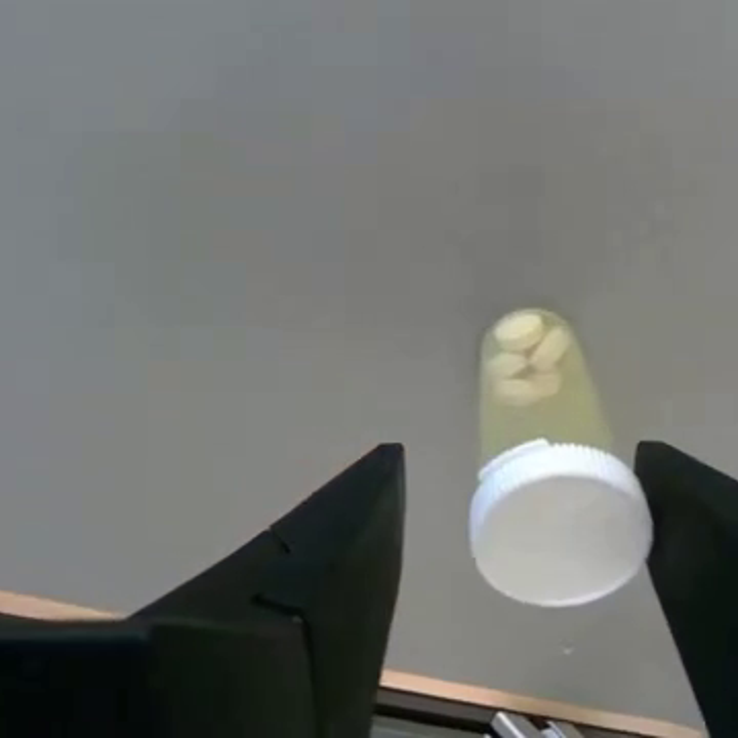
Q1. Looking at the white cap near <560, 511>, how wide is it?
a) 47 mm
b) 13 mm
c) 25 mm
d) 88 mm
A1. c

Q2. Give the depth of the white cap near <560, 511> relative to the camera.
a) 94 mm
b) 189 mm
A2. a

